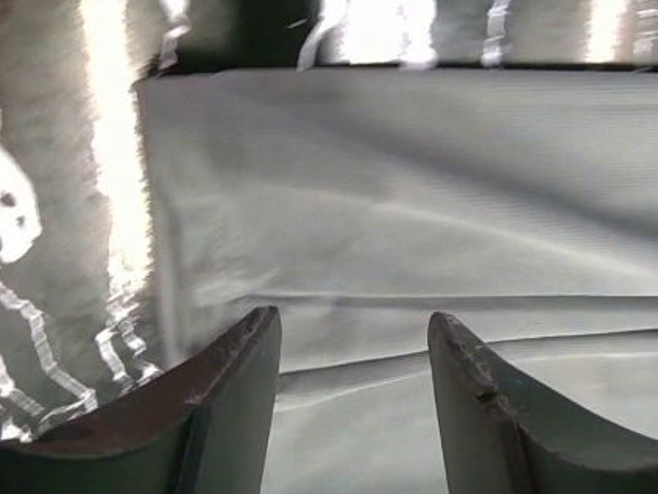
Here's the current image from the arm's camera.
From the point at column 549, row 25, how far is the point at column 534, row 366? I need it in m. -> The distance from the point at column 549, row 25 to the point at column 534, row 366 is 0.136 meters.
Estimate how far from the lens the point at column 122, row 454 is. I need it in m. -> The camera sees the point at column 122, row 454 at a depth of 0.056 meters.
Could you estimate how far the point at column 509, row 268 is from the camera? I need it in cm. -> The distance between the lens and the point at column 509, row 268 is 22.3 centimeters.
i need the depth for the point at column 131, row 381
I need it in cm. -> Relative to the camera, the point at column 131, row 381 sits at a depth of 22.9 centimeters.
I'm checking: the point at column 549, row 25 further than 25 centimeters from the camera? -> No.
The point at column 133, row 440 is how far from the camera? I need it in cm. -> Measured from the camera, the point at column 133, row 440 is 6.9 centimeters away.
